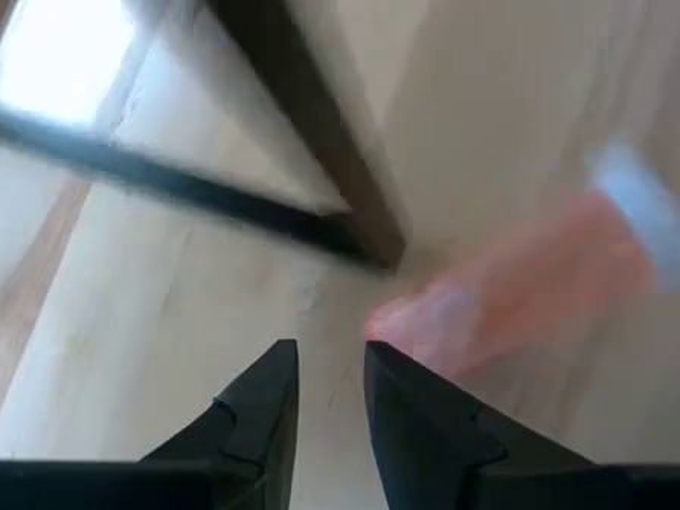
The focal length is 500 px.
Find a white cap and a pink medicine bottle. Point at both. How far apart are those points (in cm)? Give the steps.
White cap: pixel (642, 229), depth: about 11.2 cm
Pink medicine bottle: pixel (520, 283), depth: about 11.8 cm
Offset across the image: about 2.8 cm
Depth offset = 11.8 - 11.2 = 0.6 cm
Distance = sqrt(offset across the image^2 + depth offset^2) = sqrt(2.8^2 + 0.6^2) = 2.9 cm
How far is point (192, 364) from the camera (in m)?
0.141
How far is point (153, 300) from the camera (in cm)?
14.9
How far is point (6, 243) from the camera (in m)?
0.170
